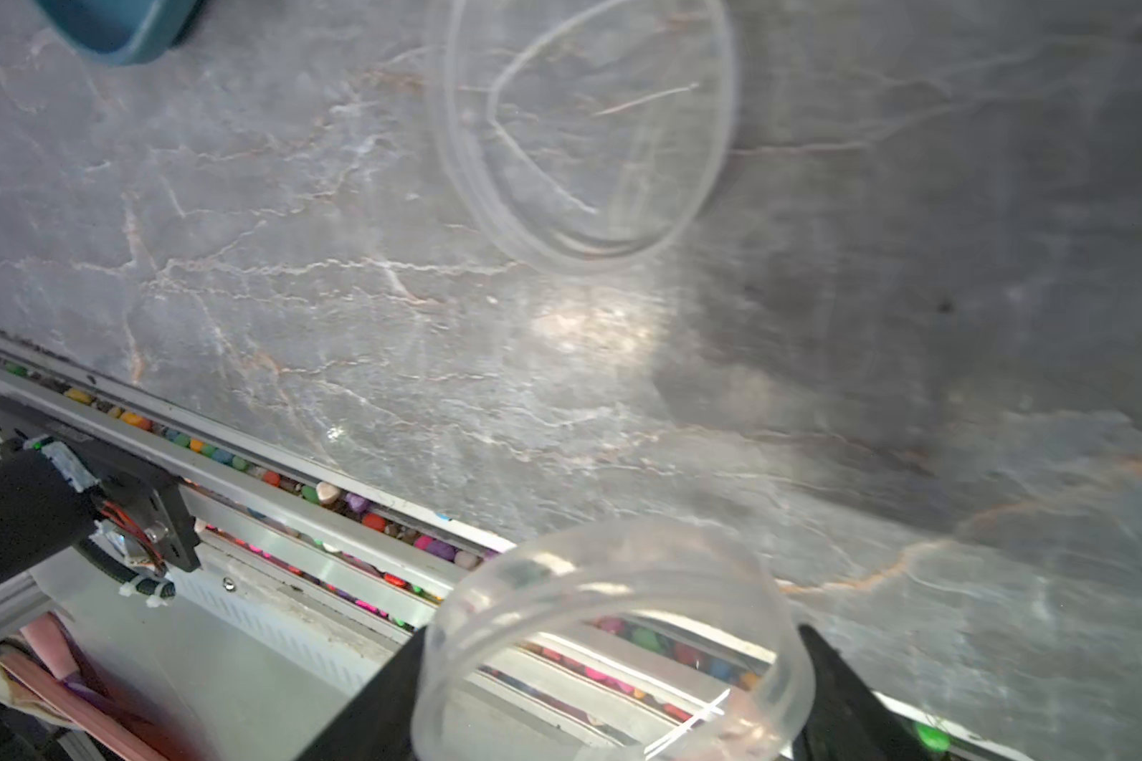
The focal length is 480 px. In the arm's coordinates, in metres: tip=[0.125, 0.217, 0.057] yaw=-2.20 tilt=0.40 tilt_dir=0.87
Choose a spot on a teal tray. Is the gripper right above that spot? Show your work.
Teal tray: at (122, 11)
Spot straight below the gripper: (683, 498)
Gap right in the image ~ -0.181 m
Gap up in the image ~ 0.119 m
Image right, in the arm's axes = (cos(yaw), sin(yaw)) = (cos(-2.20), sin(-2.20)) = (-0.589, -0.808)
Image up, in the arm's axes = (-sin(yaw), cos(yaw)) = (0.808, -0.589)
Move = gap right * image right + gap up * image up = -0.181 * (-0.589, -0.808) + 0.119 * (0.808, -0.589) = (0.203, 0.076) m
New position = tip + move = (0.125, 0.217) + (0.203, 0.076) = (0.328, 0.293) m
Distance to move = sqrt(0.203**2 + 0.076**2) = 0.217 m
Lined up (within 0.02 m)? 0.217 >= 0.02, so no
